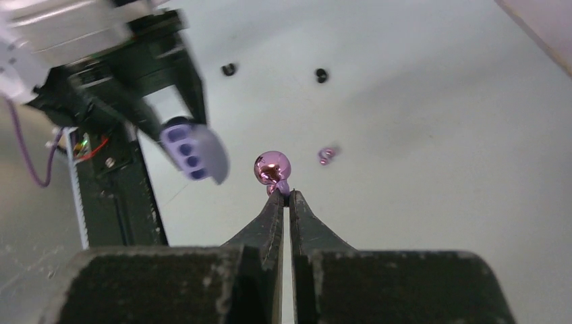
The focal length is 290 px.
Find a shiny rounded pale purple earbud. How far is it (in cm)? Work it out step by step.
Pixel: (272, 169)
Opposite edges: (254, 172), (290, 173)
Size in the image = sqrt((290 - 254)^2 + (173 - 172)^2) = 36 px
Physical size ≈ 1.8 cm
Distance from the camera = focal length * physical size / size in the image = 290 * 1.8 / 36 = 14.5 cm
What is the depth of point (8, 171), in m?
0.538
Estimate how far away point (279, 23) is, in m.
0.576
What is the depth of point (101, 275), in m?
0.032
